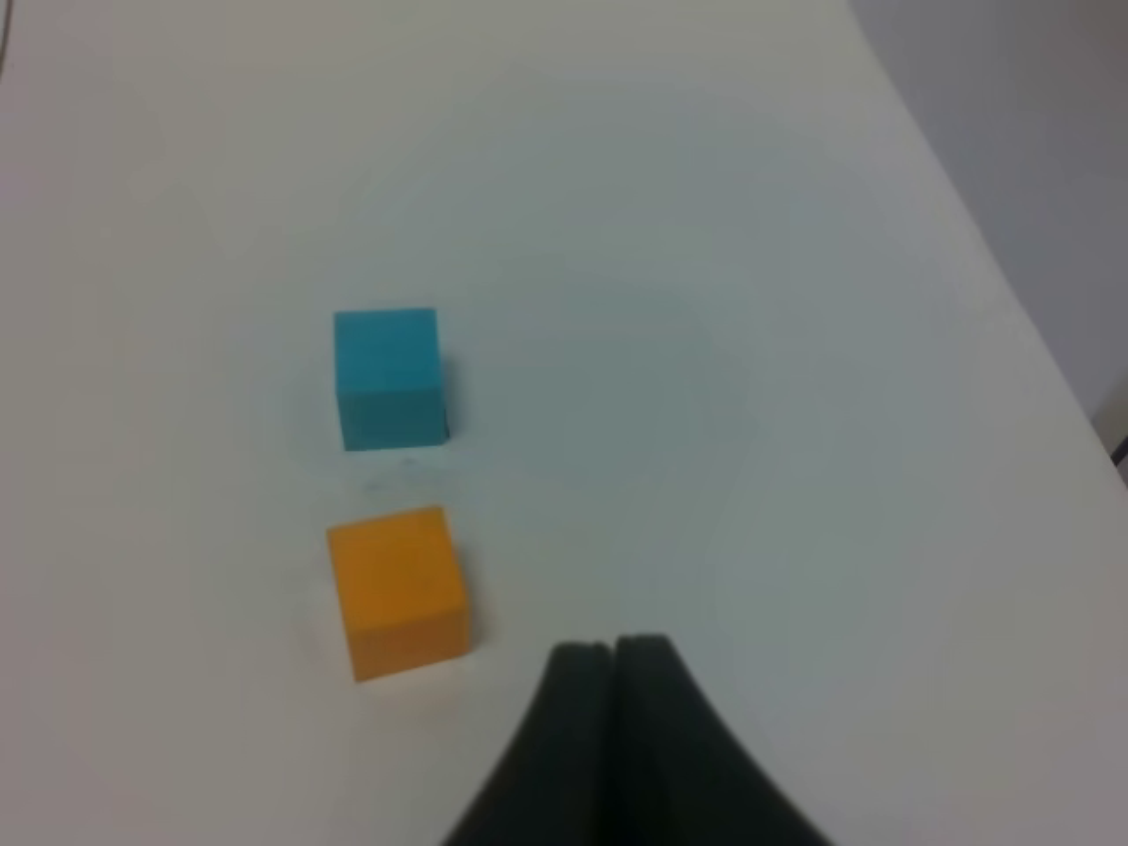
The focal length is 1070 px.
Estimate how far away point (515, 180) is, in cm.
55.1
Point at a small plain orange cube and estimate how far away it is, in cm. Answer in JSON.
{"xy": [406, 607], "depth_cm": 35.1}
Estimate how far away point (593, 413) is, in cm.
46.2
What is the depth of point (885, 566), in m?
0.426
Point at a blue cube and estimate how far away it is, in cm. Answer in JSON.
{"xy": [390, 369], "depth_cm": 41.4}
